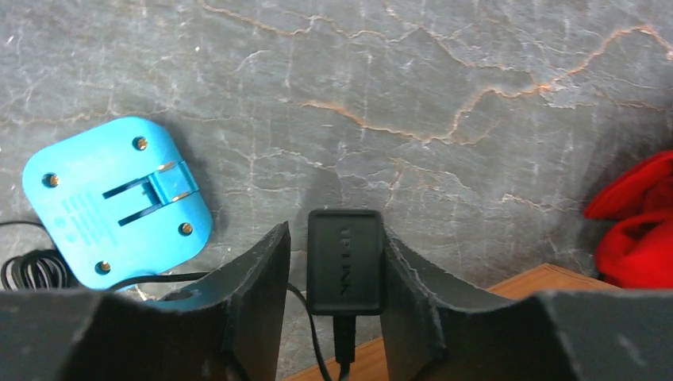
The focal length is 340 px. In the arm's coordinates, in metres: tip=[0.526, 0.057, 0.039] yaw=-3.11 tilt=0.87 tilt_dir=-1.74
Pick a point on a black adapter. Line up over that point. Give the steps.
Black adapter: at (346, 266)
Where the gripper would land: (331, 230)
Offset right in the image ≈ -0.001 m
Offset up in the image ≈ -0.009 m
Image right, in the arm's axes = (cos(yaw), sin(yaw)) = (cos(-3.11), sin(-3.11)) = (-1.000, -0.032)
Image up, in the arm's axes = (-sin(yaw), cos(yaw)) = (0.032, -1.000)
Move = offset right × image right + offset up × image up = -0.001 × (-1.000, -0.032) + (-0.009) × (0.032, -1.000) = (0.001, 0.009) m
Target = tip + move = (0.526, 0.057) + (0.001, 0.009) = (0.527, 0.066) m
Distance to move = √(0.001² + 0.009²) = 0.009 m
Already lined up (within 0.02 m)? 0.009 < 0.02, so yes
